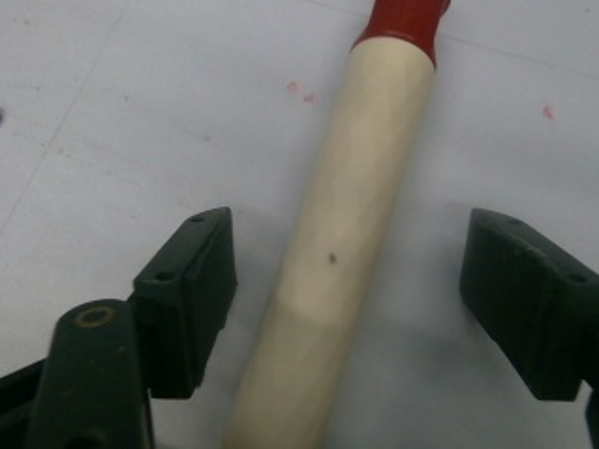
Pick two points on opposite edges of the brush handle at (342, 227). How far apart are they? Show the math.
Physical span ≈ 2.0 cm
Opposite edges: (301, 214), (381, 240)
Span in the image = √((381 - 301)² + (240 - 214)²) = 84 px
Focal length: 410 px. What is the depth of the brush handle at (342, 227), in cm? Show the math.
Depth = focal length · physical span / span in the image = 410 · 2.0 / 84 = 9.8 cm
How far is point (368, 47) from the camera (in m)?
0.10
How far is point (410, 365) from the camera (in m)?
0.10
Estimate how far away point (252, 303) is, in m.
0.11
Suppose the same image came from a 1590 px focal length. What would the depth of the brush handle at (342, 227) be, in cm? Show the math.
Depth = focal length · physical span / span in the image = 1590 · 2.0 / 84 = 37.9 cm
